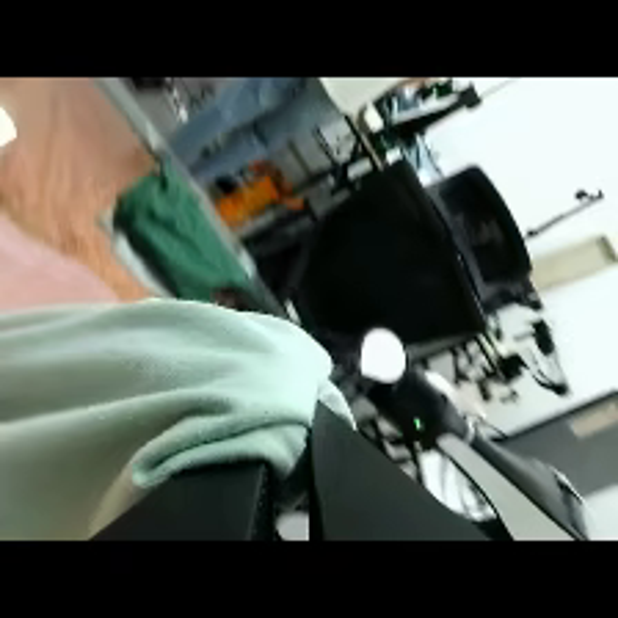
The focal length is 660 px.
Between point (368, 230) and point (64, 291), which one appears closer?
point (64, 291)

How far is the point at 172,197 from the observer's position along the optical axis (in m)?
0.931

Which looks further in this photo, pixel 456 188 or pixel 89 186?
pixel 456 188

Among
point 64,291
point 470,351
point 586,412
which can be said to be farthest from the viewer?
point 470,351

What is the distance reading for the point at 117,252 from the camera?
835 millimetres

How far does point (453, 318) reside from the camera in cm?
166.6

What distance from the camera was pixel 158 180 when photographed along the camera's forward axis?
0.939 meters

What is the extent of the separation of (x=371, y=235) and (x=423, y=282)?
17.7 cm

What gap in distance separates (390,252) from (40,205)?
105.1 centimetres

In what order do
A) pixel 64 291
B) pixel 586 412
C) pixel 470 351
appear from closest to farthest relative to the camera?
pixel 64 291, pixel 586 412, pixel 470 351

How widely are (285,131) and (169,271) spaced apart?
5.120 ft

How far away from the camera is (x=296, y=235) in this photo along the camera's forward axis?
68.91 inches

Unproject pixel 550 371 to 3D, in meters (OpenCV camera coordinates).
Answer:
(1.245, 0.244, 3.146)

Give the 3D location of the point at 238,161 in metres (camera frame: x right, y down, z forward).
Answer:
(-0.180, -0.579, 2.420)

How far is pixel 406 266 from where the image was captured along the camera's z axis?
1.667m

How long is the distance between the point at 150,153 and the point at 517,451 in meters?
1.028

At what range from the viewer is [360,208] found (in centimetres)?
166.0

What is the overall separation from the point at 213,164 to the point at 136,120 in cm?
140.7

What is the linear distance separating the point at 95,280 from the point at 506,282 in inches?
44.69

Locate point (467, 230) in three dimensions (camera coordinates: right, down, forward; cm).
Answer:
(44.4, -22.1, 163.9)

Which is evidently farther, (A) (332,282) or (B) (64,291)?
(A) (332,282)

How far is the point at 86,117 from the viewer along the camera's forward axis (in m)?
0.935

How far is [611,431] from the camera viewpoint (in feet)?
4.667
